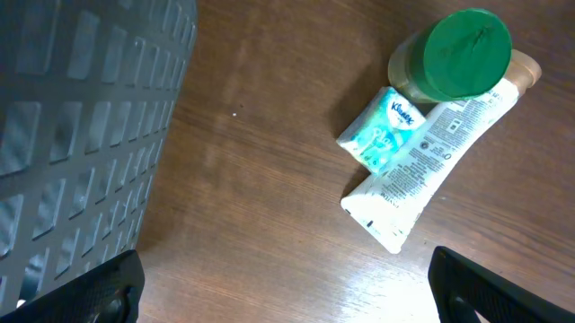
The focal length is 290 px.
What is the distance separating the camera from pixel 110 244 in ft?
0.71

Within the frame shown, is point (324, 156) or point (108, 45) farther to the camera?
point (324, 156)

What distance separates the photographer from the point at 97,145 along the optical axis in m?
0.15

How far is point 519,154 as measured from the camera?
0.31 m

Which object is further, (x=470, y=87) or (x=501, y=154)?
(x=501, y=154)

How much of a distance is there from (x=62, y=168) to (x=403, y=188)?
0.863 ft

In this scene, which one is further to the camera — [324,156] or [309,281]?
[309,281]

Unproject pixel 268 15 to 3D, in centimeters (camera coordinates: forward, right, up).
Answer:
(29.2, -2.0, 14.8)

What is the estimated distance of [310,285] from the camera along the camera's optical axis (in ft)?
1.13

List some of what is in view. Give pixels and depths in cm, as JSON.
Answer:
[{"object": "green-lidded jar", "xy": [457, 49], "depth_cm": 21.6}, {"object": "small teal tissue pack", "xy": [387, 133], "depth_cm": 27.8}, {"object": "basket", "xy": [81, 135], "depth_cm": 13.1}]

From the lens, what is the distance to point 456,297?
0.08 meters

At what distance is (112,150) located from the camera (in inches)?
6.69

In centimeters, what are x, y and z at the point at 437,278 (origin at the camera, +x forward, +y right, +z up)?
(8.9, 4.6, -3.6)

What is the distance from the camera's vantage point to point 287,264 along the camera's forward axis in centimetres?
33.9

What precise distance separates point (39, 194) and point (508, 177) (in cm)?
39.7

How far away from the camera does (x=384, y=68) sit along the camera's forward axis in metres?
0.30

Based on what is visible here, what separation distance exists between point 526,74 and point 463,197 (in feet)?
0.45

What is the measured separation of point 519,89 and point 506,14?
91 mm
